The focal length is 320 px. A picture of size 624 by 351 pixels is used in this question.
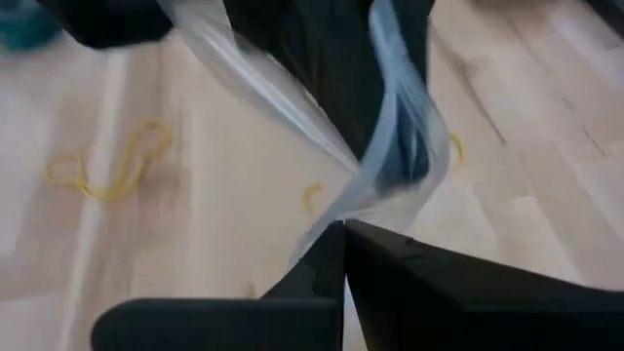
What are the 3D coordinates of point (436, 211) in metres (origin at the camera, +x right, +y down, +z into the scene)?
(0.095, 0.026, 0.244)

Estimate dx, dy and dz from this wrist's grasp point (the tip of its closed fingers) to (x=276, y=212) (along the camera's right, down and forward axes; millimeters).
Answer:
(-39, 9, 137)

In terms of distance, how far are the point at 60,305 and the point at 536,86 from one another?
437mm

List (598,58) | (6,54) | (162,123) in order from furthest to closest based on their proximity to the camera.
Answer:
(6,54) → (598,58) → (162,123)

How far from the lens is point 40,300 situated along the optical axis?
21.8cm

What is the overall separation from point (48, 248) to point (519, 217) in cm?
35.8

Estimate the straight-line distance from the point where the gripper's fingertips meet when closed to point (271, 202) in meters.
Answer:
0.15

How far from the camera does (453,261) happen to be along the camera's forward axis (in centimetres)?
6.4

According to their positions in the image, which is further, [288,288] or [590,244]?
[590,244]

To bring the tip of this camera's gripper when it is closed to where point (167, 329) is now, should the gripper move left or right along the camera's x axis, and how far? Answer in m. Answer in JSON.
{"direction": "left", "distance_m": 0.027}

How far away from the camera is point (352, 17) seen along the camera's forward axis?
73 mm

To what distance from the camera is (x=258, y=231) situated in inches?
9.41

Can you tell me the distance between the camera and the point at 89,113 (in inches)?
11.78

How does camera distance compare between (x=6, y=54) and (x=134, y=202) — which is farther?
(x=6, y=54)

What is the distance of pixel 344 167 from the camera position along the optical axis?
26.4cm

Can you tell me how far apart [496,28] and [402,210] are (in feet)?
0.82

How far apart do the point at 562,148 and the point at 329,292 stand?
0.978 feet

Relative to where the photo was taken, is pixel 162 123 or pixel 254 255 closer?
pixel 254 255

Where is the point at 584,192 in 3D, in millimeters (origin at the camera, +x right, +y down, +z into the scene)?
(215, 12, 248)

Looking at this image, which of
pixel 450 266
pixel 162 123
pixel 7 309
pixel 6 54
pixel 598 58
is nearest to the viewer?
pixel 450 266

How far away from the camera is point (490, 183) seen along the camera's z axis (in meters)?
0.25

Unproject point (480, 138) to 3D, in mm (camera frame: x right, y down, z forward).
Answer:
(146, -33, 275)

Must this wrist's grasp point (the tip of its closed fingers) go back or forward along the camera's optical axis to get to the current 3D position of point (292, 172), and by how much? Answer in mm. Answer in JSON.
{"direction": "forward", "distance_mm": 154}

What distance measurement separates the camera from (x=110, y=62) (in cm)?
33.3

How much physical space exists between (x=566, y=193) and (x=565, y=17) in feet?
0.75

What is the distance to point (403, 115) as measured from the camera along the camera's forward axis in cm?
7.0

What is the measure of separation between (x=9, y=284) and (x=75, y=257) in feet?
0.15
